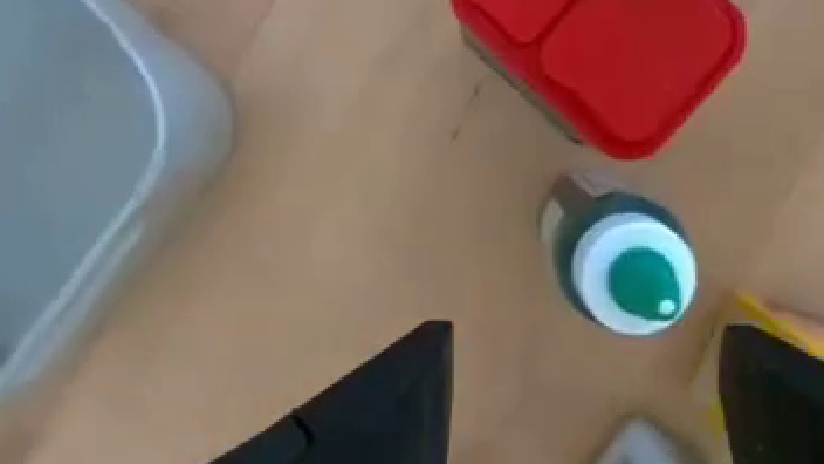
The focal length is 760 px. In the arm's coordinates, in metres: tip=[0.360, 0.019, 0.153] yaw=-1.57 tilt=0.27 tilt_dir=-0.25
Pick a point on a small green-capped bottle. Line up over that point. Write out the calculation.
Small green-capped bottle: at (630, 270)
Going straight down, the gripper lands at: (514, 236)
Gap right in the image: about 0.020 m
Gap up in the image: about 0.003 m
Image right, in the arm's axes = (cos(yaw), sin(yaw)) = (cos(-1.57), sin(-1.57)) = (0.001, -1.000)
Image up, in the arm's axes = (-sin(yaw), cos(yaw)) = (1.000, 0.001)
Move = gap right * image right + gap up * image up = 0.020 * (0.001, -1.000) + 0.003 * (1.000, 0.001) = (0.003, -0.020) m
New position = tip + move = (0.360, 0.019) + (0.003, -0.020) = (0.363, -0.001) m
Length of the move = sqrt(0.003^2 + (-0.020)^2) = 0.02022 m
Lined up already (within 0.02 m)? 0.02022 >= 0.02, so no
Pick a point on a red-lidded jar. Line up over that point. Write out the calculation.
Red-lidded jar: at (595, 5)
Going straight down, the gripper lands at: (514, 236)
Gap right in the image: about 0.014 m
Gap up in the image: about 0.063 m
Image right, in the arm's axes = (cos(yaw), sin(yaw)) = (cos(-1.57), sin(-1.57)) = (0.001, -1.000)
Image up, in the arm's axes = (-sin(yaw), cos(yaw)) = (1.000, 0.001)
Move = gap right * image right + gap up * image up = 0.014 * (0.001, -1.000) + 0.063 * (1.000, 0.001) = (0.063, -0.014) m
New position = tip + move = (0.360, 0.019) + (0.063, -0.014) = (0.423, 0.005) m
Length of the move = sqrt(0.063^2 + (-0.014)^2) = 0.065 m
Lined up already (within 0.02 m)? 0.065 >= 0.02, so no
